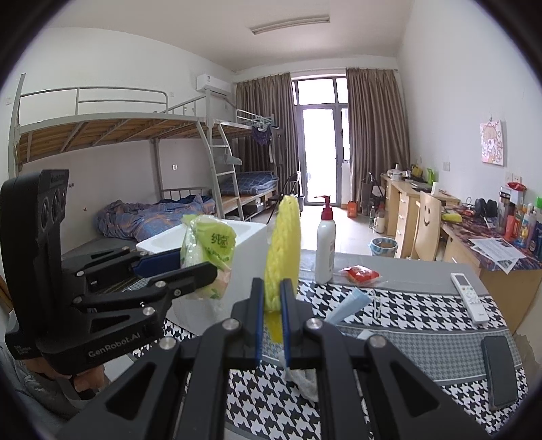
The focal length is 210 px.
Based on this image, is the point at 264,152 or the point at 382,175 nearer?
the point at 382,175

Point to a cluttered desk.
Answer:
(474, 230)

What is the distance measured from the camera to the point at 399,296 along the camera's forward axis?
375 millimetres

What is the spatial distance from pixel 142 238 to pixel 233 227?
1.328m

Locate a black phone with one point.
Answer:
[500, 369]

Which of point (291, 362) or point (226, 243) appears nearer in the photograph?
point (291, 362)

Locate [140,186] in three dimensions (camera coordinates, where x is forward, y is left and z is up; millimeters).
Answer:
(2226, 1671, 566)

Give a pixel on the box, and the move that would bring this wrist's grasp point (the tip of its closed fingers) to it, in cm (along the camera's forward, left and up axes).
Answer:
(244, 250), offset (18.7, 4.2, 0.6)

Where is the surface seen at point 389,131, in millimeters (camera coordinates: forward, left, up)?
(2966, -2116, 1767)

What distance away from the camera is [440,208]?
30.65 inches

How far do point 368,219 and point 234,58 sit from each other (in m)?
3.928

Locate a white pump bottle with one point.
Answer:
[325, 250]

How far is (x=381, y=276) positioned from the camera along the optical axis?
43.4 cm

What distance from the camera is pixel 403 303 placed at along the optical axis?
354 millimetres

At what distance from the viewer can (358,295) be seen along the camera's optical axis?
0.291 meters

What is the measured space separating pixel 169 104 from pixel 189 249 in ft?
10.731

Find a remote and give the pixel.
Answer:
(469, 298)

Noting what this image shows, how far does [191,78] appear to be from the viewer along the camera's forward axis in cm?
263.3

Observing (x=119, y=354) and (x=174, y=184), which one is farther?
(x=174, y=184)

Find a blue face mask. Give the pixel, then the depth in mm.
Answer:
[349,305], 295 mm

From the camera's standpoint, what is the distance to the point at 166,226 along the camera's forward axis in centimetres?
144.5

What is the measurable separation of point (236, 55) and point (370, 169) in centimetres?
334.6

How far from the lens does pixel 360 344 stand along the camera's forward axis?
0.211ft
